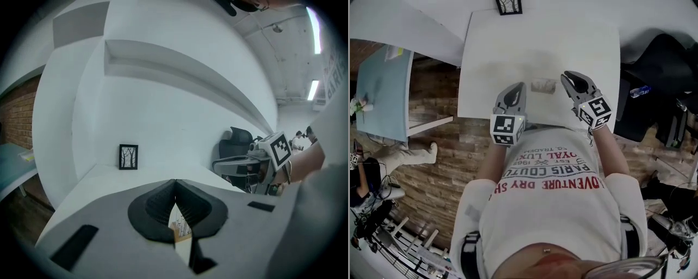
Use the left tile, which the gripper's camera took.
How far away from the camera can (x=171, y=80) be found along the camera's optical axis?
504 millimetres

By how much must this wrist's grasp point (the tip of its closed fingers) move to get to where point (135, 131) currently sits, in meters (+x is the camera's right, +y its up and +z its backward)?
(-0.245, 0.097, -0.361)

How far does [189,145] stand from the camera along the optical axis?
24.76 inches

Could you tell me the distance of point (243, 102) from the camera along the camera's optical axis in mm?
764

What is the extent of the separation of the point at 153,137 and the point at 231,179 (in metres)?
0.46

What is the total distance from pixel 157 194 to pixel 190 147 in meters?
0.58

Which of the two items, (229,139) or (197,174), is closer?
(197,174)

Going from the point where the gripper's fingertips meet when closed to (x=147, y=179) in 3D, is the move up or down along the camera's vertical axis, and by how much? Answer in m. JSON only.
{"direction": "down", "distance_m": 0.163}

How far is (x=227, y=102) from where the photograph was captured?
0.75 meters

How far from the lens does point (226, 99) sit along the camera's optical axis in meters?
0.73

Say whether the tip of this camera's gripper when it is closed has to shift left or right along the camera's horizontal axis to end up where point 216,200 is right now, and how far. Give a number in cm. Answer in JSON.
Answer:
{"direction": "right", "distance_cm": 2.8}

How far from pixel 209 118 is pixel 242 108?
2.260 feet

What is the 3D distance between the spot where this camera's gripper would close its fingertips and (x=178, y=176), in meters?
0.41

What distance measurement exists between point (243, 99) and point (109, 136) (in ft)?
4.12

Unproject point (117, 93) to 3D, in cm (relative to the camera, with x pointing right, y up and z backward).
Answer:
(-34.0, 26.8, -39.7)

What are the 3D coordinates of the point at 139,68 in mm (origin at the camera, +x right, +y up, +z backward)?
(-228, 455, -413)

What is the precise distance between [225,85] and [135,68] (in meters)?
0.72

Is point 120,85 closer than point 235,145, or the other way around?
point 120,85

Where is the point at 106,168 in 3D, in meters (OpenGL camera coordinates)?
(-0.401, -0.176, -0.385)

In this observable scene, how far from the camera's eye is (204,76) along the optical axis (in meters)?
0.53

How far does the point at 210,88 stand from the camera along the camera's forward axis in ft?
2.08

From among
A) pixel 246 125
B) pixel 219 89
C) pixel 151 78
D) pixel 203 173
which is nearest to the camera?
pixel 151 78

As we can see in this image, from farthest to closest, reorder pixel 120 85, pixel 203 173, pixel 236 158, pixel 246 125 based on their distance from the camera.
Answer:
1. pixel 246 125
2. pixel 203 173
3. pixel 120 85
4. pixel 236 158

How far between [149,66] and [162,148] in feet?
1.89

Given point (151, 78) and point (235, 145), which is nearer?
point (151, 78)

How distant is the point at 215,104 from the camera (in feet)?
2.22

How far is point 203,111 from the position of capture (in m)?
0.64
